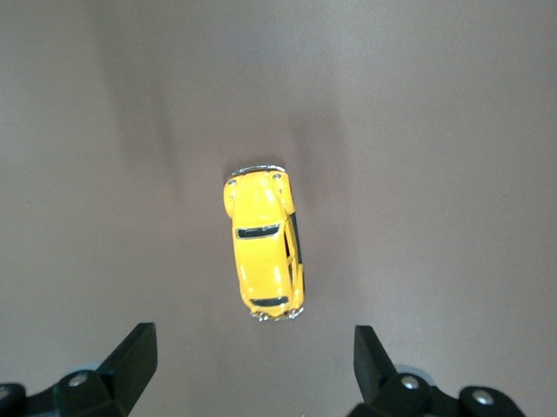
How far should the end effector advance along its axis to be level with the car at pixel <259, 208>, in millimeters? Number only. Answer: 60
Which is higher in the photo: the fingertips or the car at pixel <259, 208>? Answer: the car at pixel <259, 208>
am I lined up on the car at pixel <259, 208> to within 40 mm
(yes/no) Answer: no
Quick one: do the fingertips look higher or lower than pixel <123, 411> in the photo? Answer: higher
